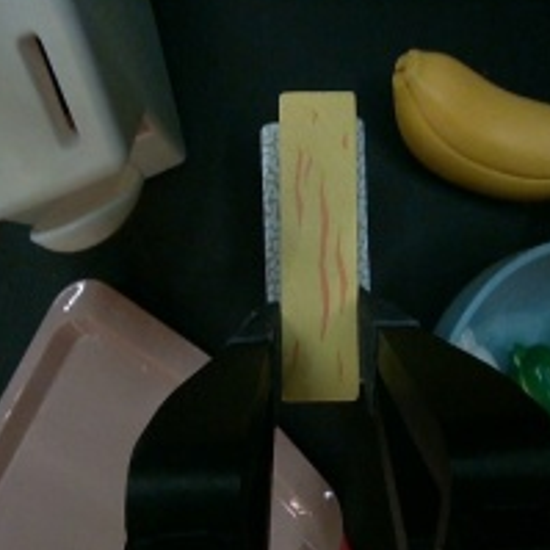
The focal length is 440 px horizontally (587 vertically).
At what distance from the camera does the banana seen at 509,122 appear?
~162 mm

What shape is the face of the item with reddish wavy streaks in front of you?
A long rectangle.

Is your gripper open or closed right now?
It's partly open, with its fingers on either side of a streaked block.

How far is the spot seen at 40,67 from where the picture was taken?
~84 mm

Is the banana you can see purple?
No, it's yellow.

